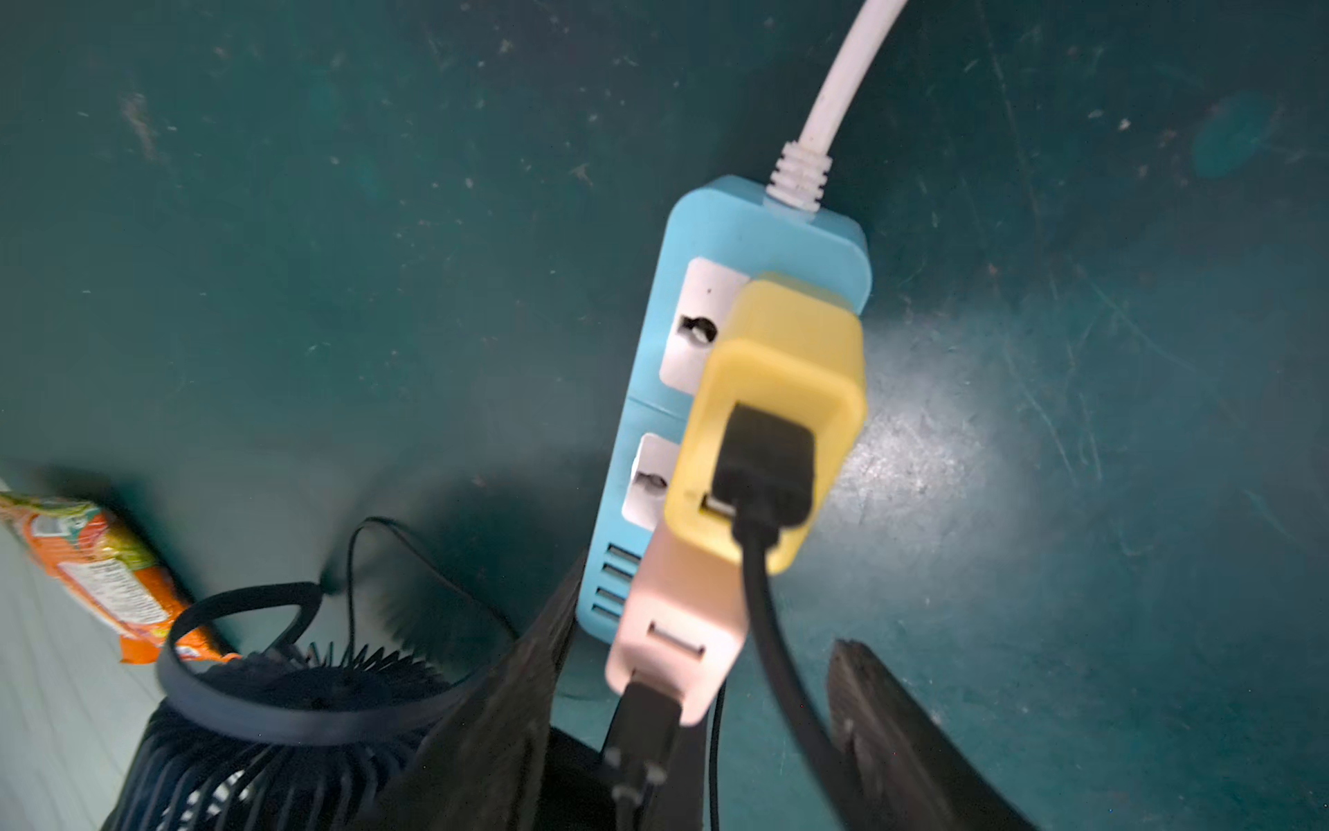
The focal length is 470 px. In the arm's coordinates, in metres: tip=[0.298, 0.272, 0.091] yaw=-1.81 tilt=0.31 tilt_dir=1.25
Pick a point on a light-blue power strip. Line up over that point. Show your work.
Light-blue power strip: pixel (731, 226)
Spot straight below the gripper: (751, 457)
Error right in the image ≈ -0.002 m
Error up in the image ≈ 0.076 m
Image right, in the arm's axes = (cos(yaw), sin(yaw)) = (cos(-1.81), sin(-1.81)) = (-0.237, -0.972)
Image up, in the arm's axes = (-sin(yaw), cos(yaw)) = (0.972, -0.237)
Move = error right * image right + error up * image up = -0.002 * (-0.237, -0.972) + 0.076 * (0.972, -0.237) = (0.074, -0.016) m
Goal = tip + move = (0.298, 0.272) + (0.074, -0.016) = (0.372, 0.256) m
Length of the move = sqrt(0.074^2 + (-0.016)^2) = 0.076 m
Already lined up (within 0.02 m)? 0.076 >= 0.02, so no
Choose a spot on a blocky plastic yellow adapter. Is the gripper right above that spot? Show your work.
Blocky plastic yellow adapter: pixel (786, 356)
Spot straight below the gripper: (751, 457)
Error right in the image ≈ 0.015 m
Error up in the image ≈ 0.058 m
Image right, in the arm's axes = (cos(yaw), sin(yaw)) = (cos(-1.81), sin(-1.81)) = (-0.237, -0.972)
Image up, in the arm's axes = (-sin(yaw), cos(yaw)) = (0.972, -0.237)
Move = error right * image right + error up * image up = 0.015 * (-0.237, -0.972) + 0.058 * (0.972, -0.237) = (0.053, -0.028) m
Goal = tip + move = (0.298, 0.272) + (0.053, -0.028) = (0.351, 0.244) m
Length of the move = sqrt(0.053^2 + (-0.028)^2) = 0.060 m
Lined up (within 0.02 m)? 0.060 >= 0.02, so no
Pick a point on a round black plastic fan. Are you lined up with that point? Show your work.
Round black plastic fan: pixel (274, 746)
Spot straight below the gripper: (751, 457)
Error right in the image ≈ -0.177 m
Error up in the image ≈ -0.117 m
Image right, in the arm's axes = (cos(yaw), sin(yaw)) = (cos(-1.81), sin(-1.81)) = (-0.237, -0.972)
Image up, in the arm's axes = (-sin(yaw), cos(yaw)) = (0.972, -0.237)
Move = error right * image right + error up * image up = -0.177 * (-0.237, -0.972) + (-0.117) * (0.972, -0.237) = (-0.072, 0.200) m
Goal = tip + move = (0.298, 0.272) + (-0.072, 0.200) = (0.226, 0.472) m
Length of the move = sqrt((-0.072)^2 + 0.200^2) = 0.213 m
Lined up (within 0.02 m)? 0.213 >= 0.02, so no
